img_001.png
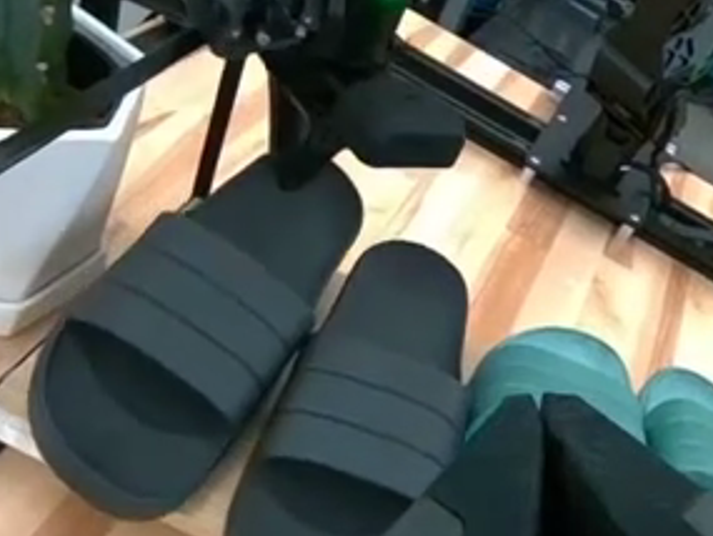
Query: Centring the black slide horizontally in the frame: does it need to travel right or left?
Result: right
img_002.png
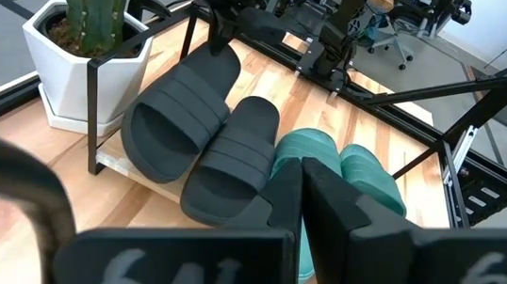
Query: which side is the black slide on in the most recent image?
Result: left
